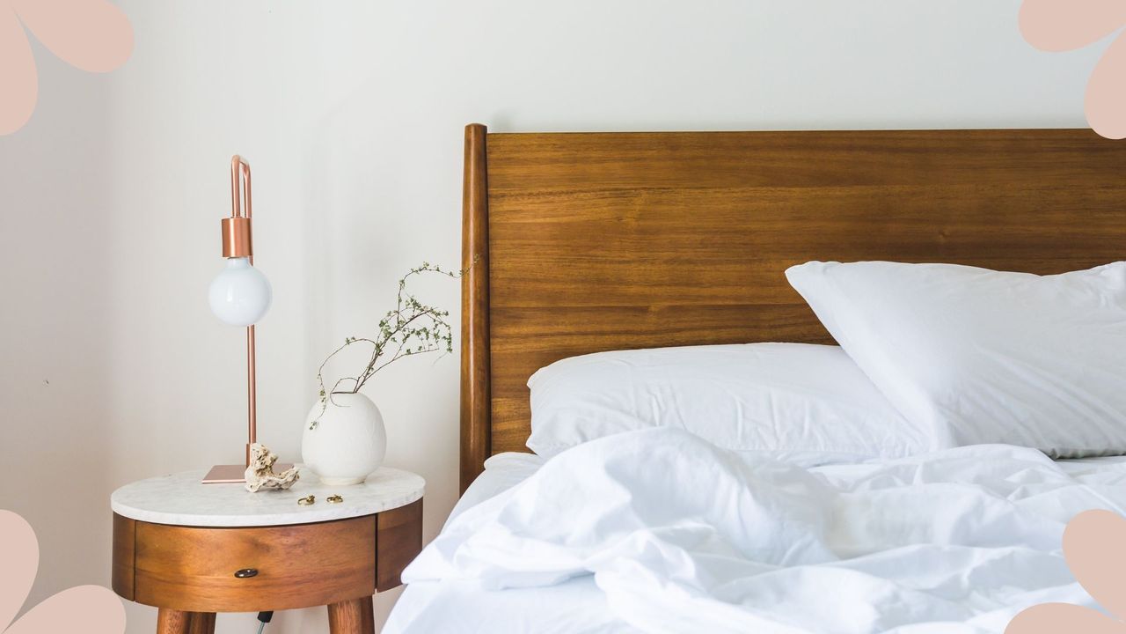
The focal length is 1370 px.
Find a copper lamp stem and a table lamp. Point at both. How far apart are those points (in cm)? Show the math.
Copper lamp stem: pixel (246, 213), depth ≈ 215.9 cm
Table lamp: pixel (240, 299), depth ≈ 209.2 cm
Offset in the image plane ≈ 13.6 cm
Depth offset = 215.9 − 209.2 = 6.7 cm
Total distance = √(offset in the image plane² + depth offset²) = √(13.6² + 6.7²) = 15.2 cm
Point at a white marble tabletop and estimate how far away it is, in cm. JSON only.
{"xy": [262, 504], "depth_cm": 196.4}
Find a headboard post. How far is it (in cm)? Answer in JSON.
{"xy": [474, 309], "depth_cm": 231.1}
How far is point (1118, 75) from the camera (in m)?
2.462
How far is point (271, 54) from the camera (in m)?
2.381
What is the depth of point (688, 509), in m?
1.467
